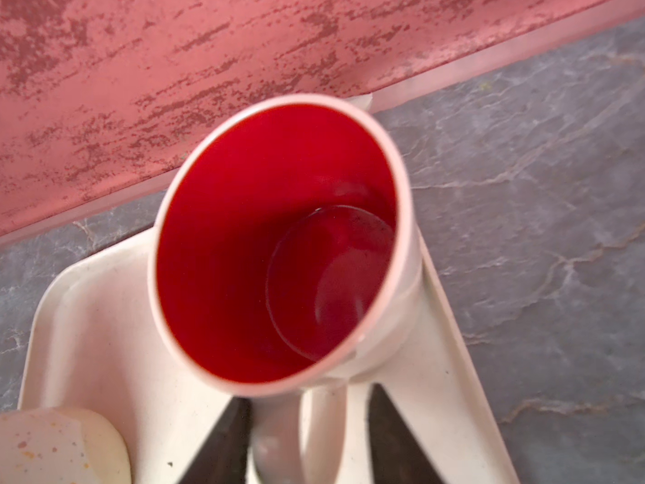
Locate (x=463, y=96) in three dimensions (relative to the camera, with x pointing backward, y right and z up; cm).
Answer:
(-17.4, 7.9, 7.7)

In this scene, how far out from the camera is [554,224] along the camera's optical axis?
14.1 centimetres

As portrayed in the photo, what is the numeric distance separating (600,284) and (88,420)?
24.6 centimetres

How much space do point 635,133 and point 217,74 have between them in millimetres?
216

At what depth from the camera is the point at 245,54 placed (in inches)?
6.99

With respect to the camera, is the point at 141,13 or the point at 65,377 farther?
the point at 65,377

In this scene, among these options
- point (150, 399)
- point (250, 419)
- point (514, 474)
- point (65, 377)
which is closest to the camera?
point (250, 419)

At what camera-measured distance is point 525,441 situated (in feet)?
0.404

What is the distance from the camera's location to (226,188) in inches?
4.50

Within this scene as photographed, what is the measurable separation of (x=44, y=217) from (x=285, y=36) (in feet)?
1.049

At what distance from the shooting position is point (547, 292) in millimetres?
135

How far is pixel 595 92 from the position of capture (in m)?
0.152

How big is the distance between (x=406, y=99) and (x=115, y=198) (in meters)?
0.255

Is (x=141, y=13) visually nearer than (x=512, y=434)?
No

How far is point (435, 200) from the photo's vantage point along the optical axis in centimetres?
16.2

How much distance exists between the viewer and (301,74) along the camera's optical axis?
197 mm

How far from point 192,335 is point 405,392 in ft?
0.305

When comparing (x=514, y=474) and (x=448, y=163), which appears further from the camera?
(x=448, y=163)

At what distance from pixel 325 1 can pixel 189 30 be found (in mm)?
75

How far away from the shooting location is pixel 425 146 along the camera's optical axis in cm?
17.2

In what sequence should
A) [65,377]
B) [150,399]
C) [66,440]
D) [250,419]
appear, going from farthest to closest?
[65,377] > [150,399] > [66,440] > [250,419]

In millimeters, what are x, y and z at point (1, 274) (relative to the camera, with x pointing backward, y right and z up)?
(-274, -303, -29)

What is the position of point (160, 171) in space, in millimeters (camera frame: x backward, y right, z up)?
(-266, -146, 59)
